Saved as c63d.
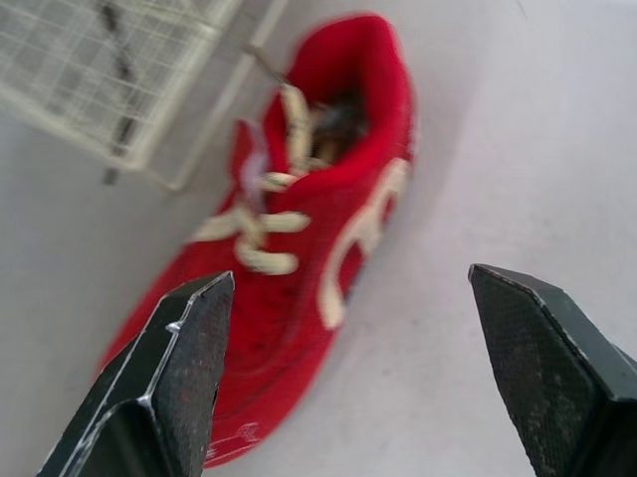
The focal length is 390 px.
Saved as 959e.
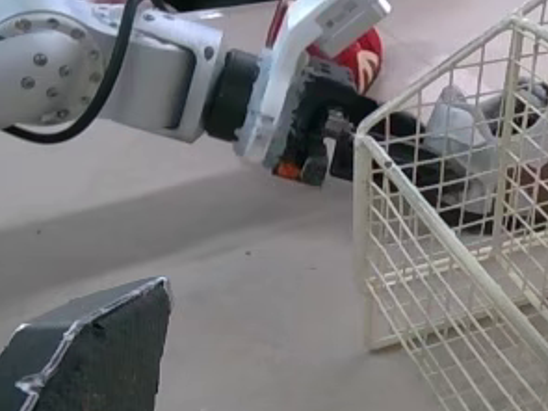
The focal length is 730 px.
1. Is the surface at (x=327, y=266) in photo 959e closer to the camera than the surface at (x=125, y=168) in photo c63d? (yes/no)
No.
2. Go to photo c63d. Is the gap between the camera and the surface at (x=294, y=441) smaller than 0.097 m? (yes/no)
No.
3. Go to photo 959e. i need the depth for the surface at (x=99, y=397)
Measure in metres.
Around 0.082 m.
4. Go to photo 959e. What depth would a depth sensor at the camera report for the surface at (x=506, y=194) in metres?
Around 0.328 m.
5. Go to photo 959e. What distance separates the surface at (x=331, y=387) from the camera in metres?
Around 0.307 m.
